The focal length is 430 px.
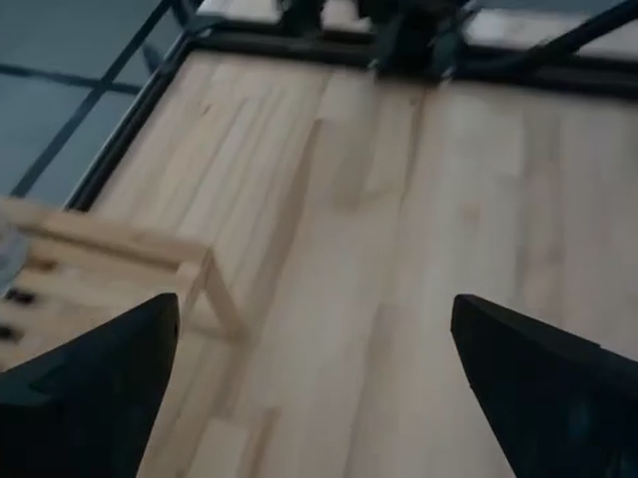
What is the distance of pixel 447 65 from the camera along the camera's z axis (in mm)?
643

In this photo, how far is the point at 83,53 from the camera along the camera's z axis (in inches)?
84.02

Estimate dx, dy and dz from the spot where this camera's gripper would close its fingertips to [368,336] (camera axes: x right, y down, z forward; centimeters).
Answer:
(5.0, 8.1, 34.2)

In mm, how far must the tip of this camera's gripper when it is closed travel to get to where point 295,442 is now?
335

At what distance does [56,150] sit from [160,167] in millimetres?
1529

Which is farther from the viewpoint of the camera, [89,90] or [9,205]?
[89,90]

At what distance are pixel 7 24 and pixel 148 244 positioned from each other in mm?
2855

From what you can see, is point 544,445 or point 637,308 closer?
point 544,445

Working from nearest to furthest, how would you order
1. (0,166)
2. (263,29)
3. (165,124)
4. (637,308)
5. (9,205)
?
(9,205)
(637,308)
(165,124)
(263,29)
(0,166)

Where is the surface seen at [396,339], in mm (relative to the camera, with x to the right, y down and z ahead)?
(79, 103, 450)

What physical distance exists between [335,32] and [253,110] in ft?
0.674

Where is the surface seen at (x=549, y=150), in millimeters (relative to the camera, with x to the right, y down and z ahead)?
(298, -115, 583)

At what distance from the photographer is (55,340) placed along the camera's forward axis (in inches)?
10.81

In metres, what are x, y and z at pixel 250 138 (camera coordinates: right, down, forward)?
(-0.098, -0.141, 0.602)

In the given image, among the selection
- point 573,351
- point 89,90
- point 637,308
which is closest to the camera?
point 573,351

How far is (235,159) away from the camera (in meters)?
0.582

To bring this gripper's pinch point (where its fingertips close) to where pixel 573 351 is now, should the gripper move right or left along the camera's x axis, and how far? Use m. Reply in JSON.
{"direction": "right", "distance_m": 0.043}

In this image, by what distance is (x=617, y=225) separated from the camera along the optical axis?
0.521 metres

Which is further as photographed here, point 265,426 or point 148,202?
point 148,202

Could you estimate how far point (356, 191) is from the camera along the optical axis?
0.551 metres

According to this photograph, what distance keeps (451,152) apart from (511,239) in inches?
5.67

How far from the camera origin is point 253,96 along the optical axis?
25.58 inches

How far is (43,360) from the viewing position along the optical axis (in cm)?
6.5

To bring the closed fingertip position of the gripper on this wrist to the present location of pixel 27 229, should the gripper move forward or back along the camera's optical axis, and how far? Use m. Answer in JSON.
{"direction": "forward", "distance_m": 0.213}

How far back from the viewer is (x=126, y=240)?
1.040ft

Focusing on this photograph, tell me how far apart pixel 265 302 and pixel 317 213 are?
0.433 ft

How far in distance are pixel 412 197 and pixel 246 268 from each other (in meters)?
0.223
